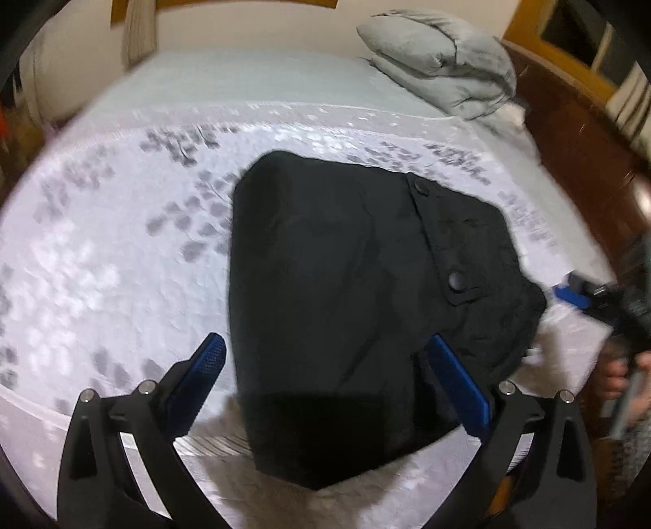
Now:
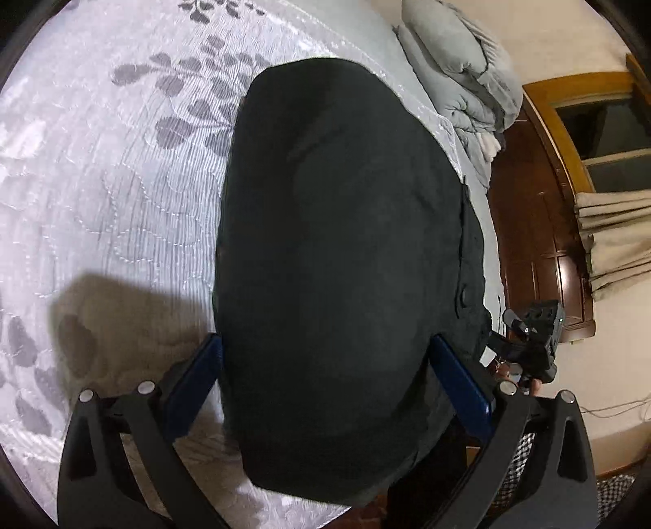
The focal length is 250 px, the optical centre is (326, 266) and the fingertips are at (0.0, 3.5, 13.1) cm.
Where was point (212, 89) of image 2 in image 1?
[211, 212]
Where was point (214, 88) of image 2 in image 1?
[212, 211]
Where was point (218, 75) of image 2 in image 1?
[213, 200]
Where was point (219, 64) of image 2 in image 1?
[212, 191]
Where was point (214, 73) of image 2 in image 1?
[210, 201]
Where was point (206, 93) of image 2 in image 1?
[208, 217]
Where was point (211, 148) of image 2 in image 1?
[220, 252]
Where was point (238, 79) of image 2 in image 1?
[228, 196]
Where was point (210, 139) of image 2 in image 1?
[218, 246]
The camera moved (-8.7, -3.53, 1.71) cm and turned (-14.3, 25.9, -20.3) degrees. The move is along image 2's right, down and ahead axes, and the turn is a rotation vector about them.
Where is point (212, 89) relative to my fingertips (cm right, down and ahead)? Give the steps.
Match in image 1: (211, 212)
Lens distortion: too large to triangulate
Depth by eye ≈ 11.6 cm
Right of the camera ≈ -7.2 cm
Down from the camera ≈ -11.2 cm
From the fingertips = (right, down, depth) - fingertips = (-7.2, -11.2, 11.6) - (0.0, 3.5, 13.1) = (-7.2, -14.7, -1.5) cm
If I closed now, would that point be between the fingertips? no
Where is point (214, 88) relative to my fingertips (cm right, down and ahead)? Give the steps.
Match in image 1: (212, 211)
Lens distortion: large, but it mostly cancels out here
Without the rotation = (212, 211) rotated by (14.3, -25.9, 20.3) degrees = (54, 11)
Parallax in x = 54 - 214 = -160 px
Pixels from centre = 54 - 326 = -272 px
Depth = (focal length * move right - pixels from centre * move ahead) / parallax = (250 * (-8.7) - (-272) * 1.71) / (-160) = (-2175 - (-465.12)) / (-160) = -1709.88 / (-160) = 10.7 cm
Right of the camera ≈ -6.5 cm
Down from the camera ≈ -10.4 cm
From the fingertips = (right, down, depth) - fingertips = (-6.5, -10.4, 10.7) - (0.0, 3.5, 13.1) = (-6.5, -13.9, -2.4) cm
If I closed now, would that point be between the fingertips? no
